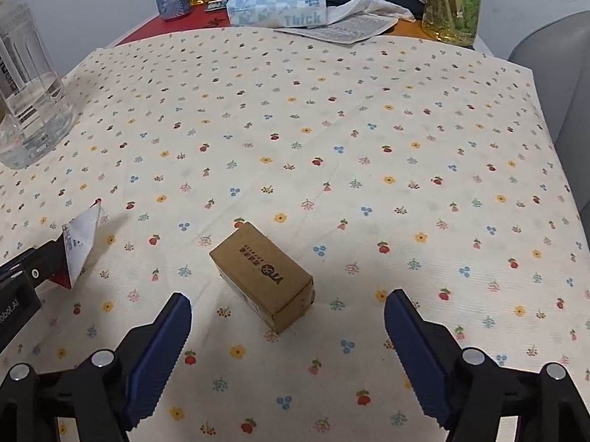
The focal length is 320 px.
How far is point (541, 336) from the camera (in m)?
0.133
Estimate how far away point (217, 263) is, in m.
0.150
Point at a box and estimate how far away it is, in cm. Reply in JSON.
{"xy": [264, 282], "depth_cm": 13.9}
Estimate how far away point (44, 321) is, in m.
0.160
